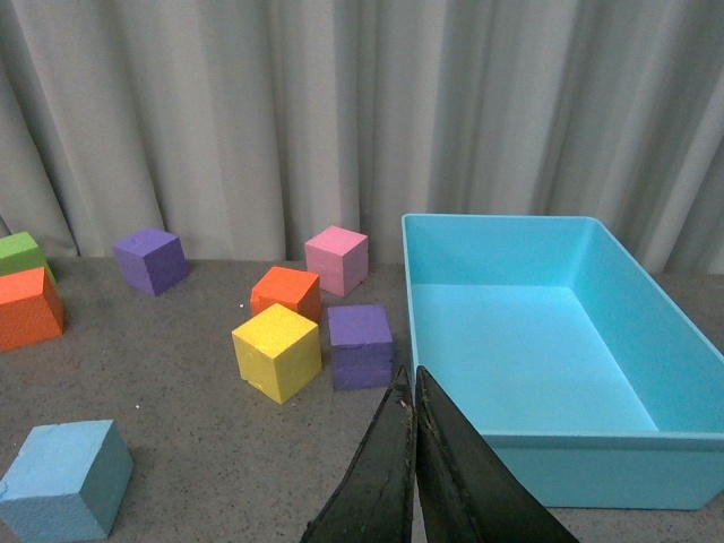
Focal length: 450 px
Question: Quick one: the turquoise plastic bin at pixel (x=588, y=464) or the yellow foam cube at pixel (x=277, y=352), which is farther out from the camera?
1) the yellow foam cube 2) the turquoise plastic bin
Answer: 1

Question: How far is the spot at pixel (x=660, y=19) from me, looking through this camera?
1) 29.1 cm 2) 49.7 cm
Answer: 2

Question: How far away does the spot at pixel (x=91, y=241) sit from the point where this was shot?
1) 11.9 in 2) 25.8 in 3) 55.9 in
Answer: 2

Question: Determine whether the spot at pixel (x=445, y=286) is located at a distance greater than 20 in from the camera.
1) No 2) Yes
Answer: 2

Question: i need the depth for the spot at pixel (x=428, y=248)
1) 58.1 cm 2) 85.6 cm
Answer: 1

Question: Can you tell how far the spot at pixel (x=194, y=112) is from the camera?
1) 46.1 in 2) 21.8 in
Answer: 2

